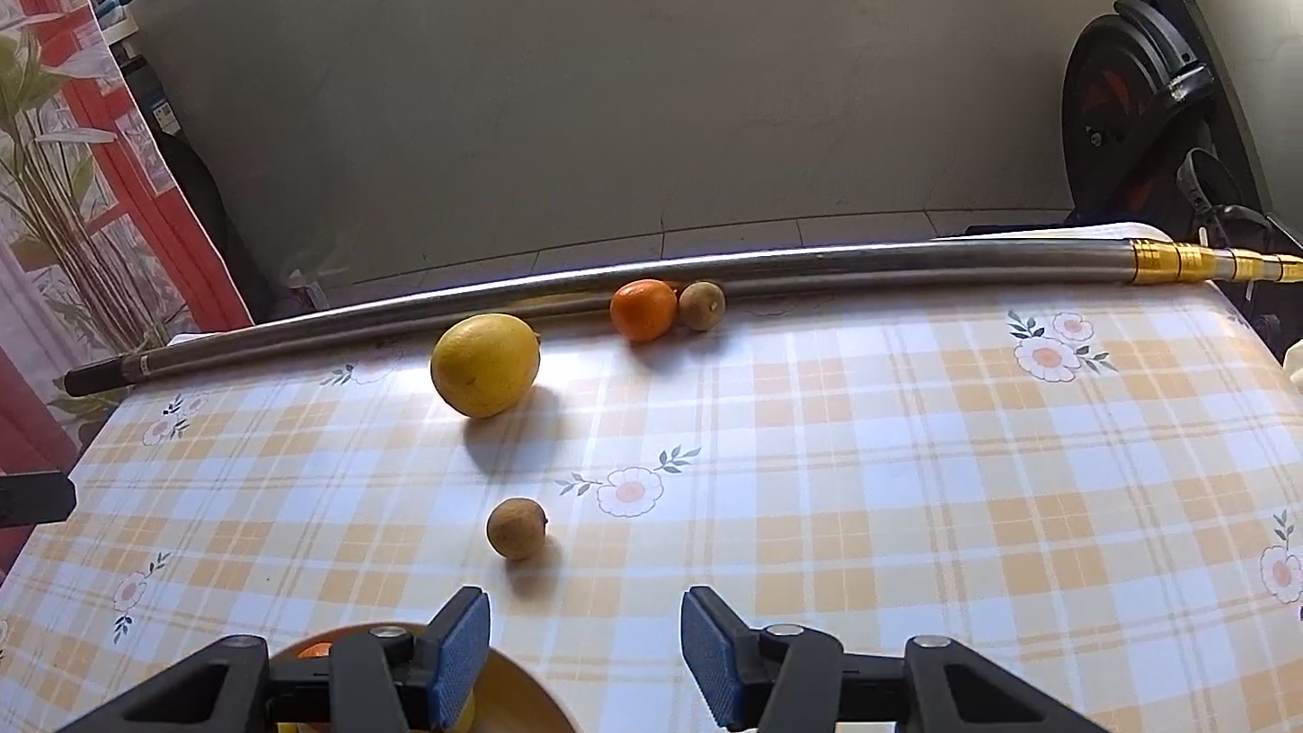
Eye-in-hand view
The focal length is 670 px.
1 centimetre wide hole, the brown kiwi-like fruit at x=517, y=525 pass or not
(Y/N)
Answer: N.
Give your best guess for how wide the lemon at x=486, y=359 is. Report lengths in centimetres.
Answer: 6.0 centimetres.
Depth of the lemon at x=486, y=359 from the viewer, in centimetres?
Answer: 34.9 centimetres.
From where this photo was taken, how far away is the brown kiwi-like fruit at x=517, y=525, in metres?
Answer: 0.292 metres.
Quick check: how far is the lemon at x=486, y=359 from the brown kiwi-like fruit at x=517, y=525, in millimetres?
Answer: 100 millimetres.
